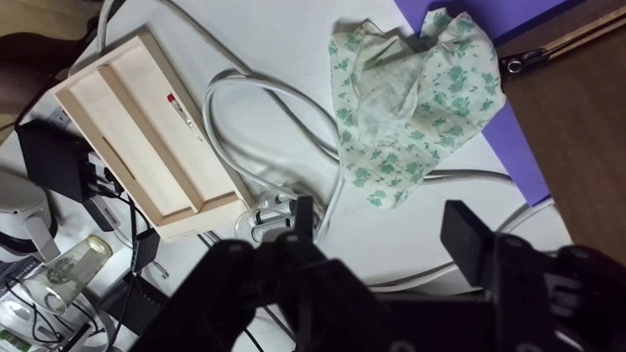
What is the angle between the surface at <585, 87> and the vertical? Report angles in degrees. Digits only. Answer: 23
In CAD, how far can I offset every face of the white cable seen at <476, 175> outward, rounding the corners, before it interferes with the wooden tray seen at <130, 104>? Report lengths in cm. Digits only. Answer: 24.2
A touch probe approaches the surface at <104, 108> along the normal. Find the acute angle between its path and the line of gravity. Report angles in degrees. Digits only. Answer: 2
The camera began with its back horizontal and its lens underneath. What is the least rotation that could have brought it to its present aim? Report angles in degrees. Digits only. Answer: 37
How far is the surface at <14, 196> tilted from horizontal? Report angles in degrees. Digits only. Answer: 86
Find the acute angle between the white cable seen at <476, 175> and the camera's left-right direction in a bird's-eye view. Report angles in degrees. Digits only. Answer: 9
